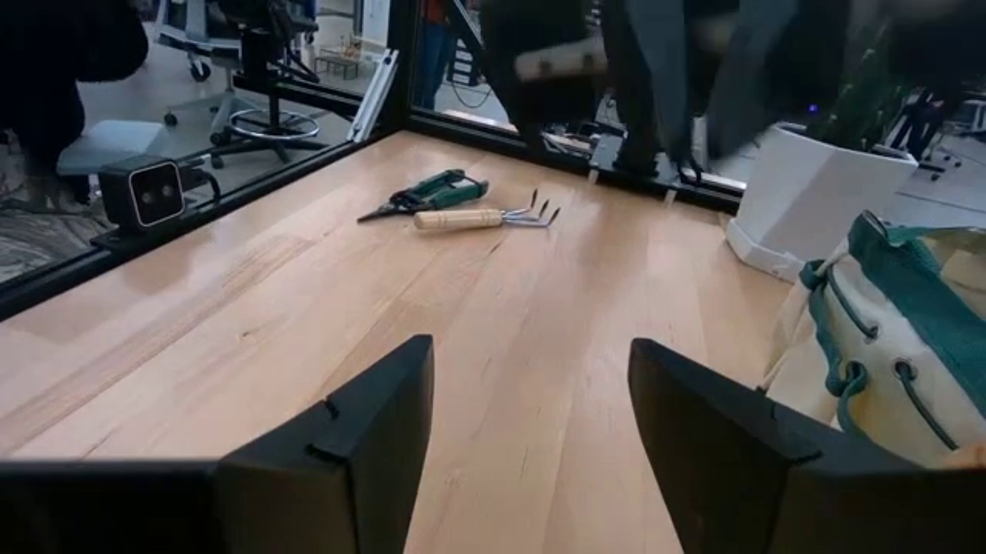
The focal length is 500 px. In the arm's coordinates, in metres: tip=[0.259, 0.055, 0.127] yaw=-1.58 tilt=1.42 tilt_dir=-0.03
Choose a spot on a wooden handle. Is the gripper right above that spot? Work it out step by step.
Wooden handle: pixel (459, 217)
Where the gripper would land: below the image
Offset right in the image ≈ -0.022 m
Offset up in the image ≈ 0.365 m
Image right, in the arm's axes = (cos(yaw), sin(yaw)) = (cos(-1.58), sin(-1.58)) = (-0.009, -1.000)
Image up, in the arm's axes = (-sin(yaw), cos(yaw)) = (1.000, -0.009)
Move = offset right * image right + offset up * image up = -0.022 * (-0.009, -1.000) + 0.365 * (1.000, -0.009) = (0.365, 0.019) m
Goal = tip + move = (0.259, 0.055) + (0.365, 0.019) = (0.624, 0.074) m
Distance to move = sqrt(0.365^2 + 0.019^2) = 0.365 m
Lined up (within 0.02 m)? 0.365 >= 0.02, so no
